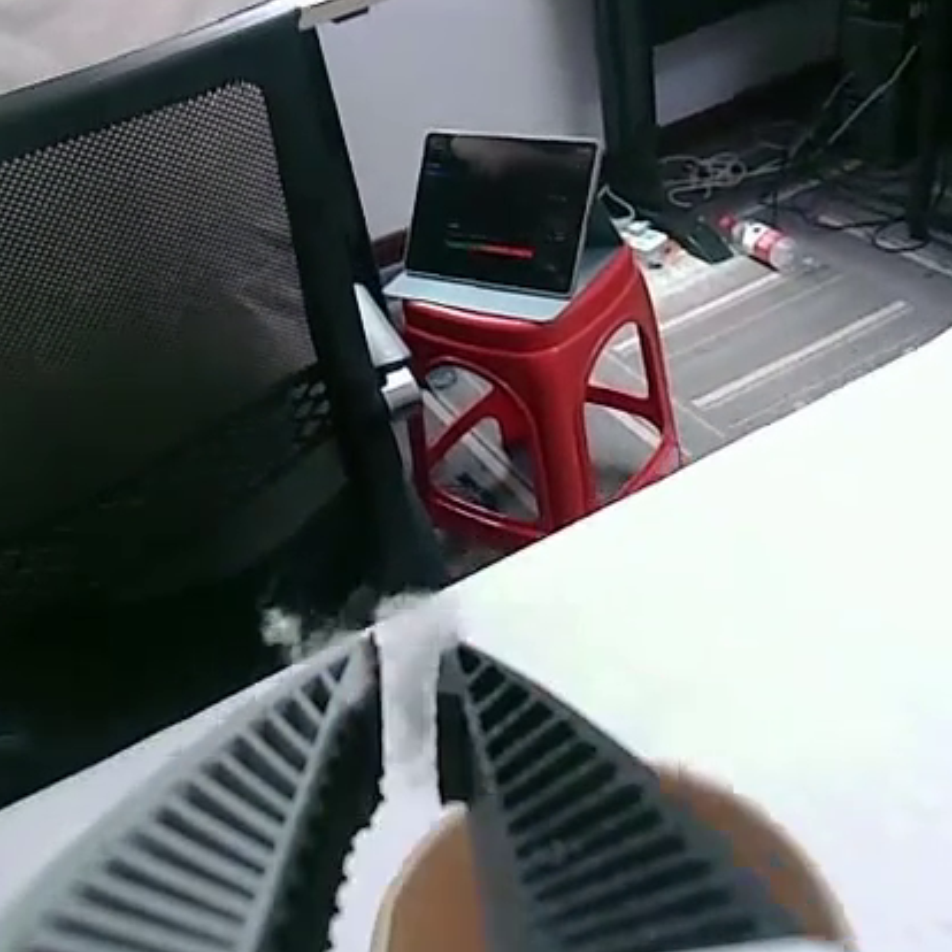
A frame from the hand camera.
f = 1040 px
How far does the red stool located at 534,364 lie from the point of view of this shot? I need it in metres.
Somewhere near 1.216 metres.
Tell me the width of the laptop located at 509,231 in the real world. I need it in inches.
Somewhere near 10.2 inches.
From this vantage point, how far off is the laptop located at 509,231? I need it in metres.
It's 1.258 metres away.
